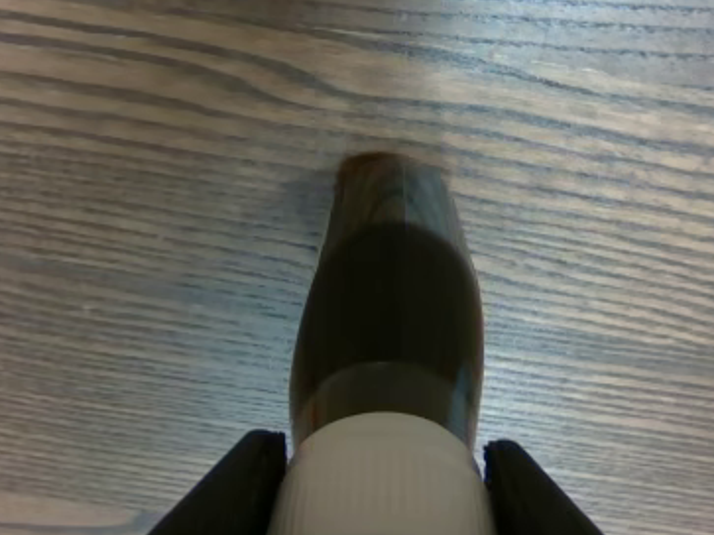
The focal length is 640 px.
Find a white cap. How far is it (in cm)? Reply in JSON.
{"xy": [380, 526], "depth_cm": 7.0}
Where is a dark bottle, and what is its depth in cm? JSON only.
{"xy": [388, 349], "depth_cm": 9.8}
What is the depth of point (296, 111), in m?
0.160
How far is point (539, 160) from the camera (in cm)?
16.4
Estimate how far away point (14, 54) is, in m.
0.156
